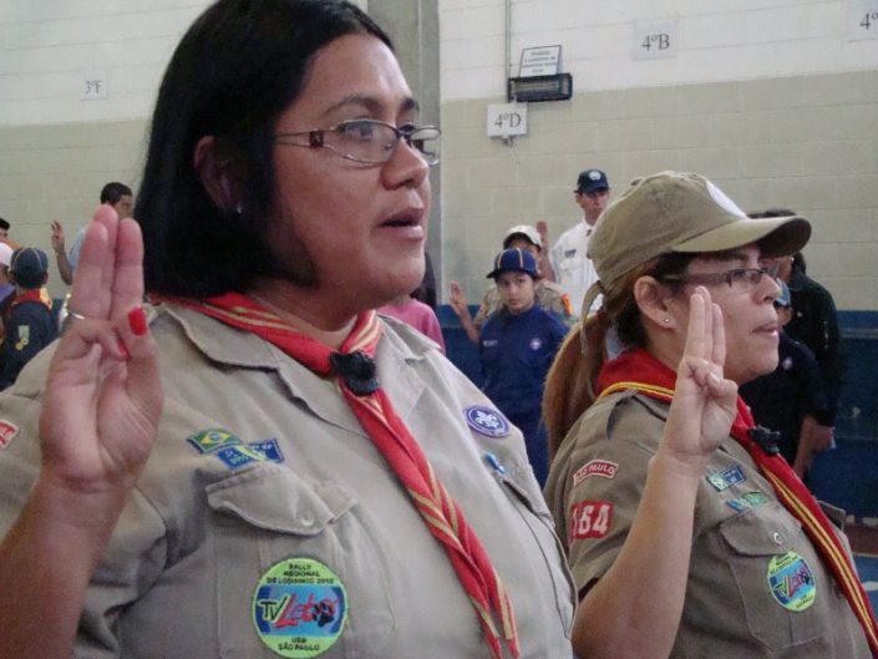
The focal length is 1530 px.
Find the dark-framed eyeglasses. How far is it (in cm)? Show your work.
Position in the image: (369, 140)
Opposite edges: (274, 137), (439, 142)
Apparent span = √((439 − 274)² + (142 − 137)²) = 165 px
Physical span ≈ 14.6 cm
Depth = focal length × physical span / apparent span = 1530 × 14.6 / 165 = 135.4 cm
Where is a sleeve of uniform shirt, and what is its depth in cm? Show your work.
Position in the image: (602, 486)
Opposite edges: (579, 593), (629, 396)
Apparent span = √((629 − 579)² + (593 − 396)²) = 203 px
Physical span ≈ 21.9 cm
Depth = focal length × physical span / apparent span = 1530 × 21.9 / 203 = 165.1 cm
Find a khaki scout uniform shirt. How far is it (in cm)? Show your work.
Position in the image: (717, 541)
Opposite edges: (568, 436), (869, 658)
Apparent span = √((869 − 568)² + (658 − 436)²) = 374 px
Physical span ≈ 39.7 cm
Depth = focal length × physical span / apparent span = 1530 × 39.7 / 374 = 162.4 cm
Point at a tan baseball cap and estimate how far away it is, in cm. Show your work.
Position in the image: (683, 224)
Opposite edges: (593, 232), (807, 222)
Apparent span = √((807 − 593)² + (232 − 222)²) = 214 px
Physical span ≈ 24.9 cm
Depth = focal length × physical span / apparent span = 1530 × 24.9 / 214 = 178.0 cm
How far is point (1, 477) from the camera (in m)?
1.198
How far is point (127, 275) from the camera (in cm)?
116.0
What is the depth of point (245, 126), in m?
1.340
